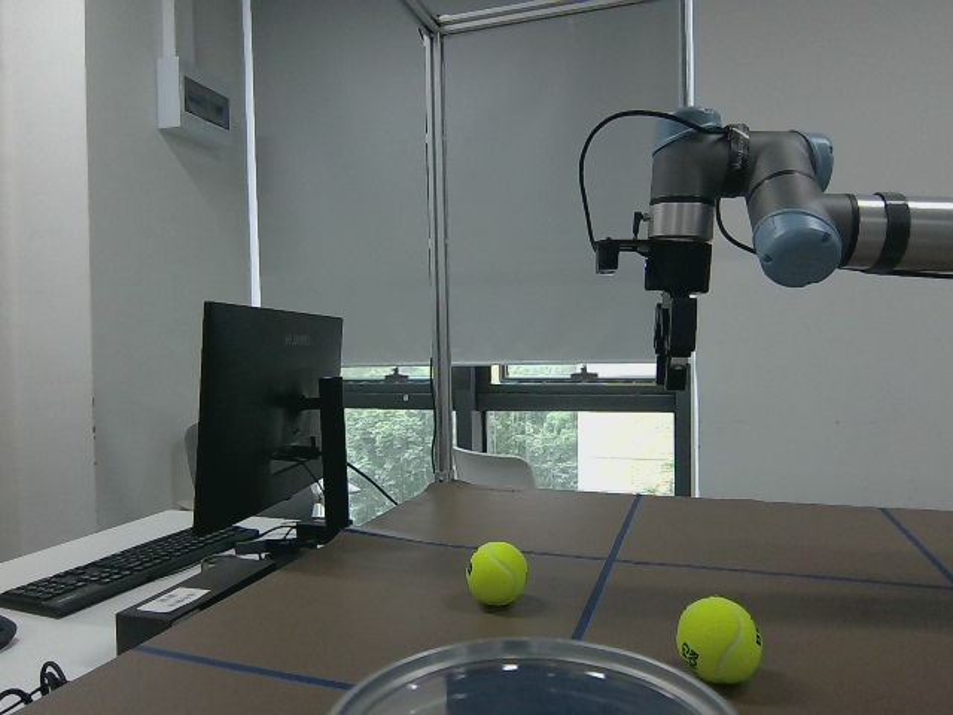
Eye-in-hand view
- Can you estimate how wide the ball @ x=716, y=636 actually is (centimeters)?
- approximately 6.8 cm
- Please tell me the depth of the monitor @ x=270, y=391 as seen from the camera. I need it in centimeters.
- approximately 109.0 cm
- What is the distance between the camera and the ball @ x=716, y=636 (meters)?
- approximately 0.564 m
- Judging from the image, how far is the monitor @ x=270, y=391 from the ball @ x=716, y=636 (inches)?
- approximately 30.0 in
